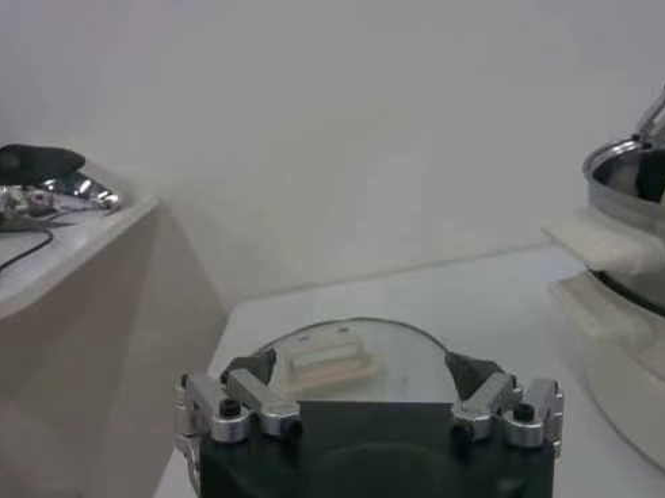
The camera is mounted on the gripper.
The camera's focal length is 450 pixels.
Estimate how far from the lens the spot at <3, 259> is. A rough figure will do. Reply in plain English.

I'd say 0.50 metres.

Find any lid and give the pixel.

<332, 359>

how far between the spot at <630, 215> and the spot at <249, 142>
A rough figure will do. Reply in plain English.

That's roughly 0.50 metres.

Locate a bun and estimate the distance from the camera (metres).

I don't see the bun anywhere in the frame.

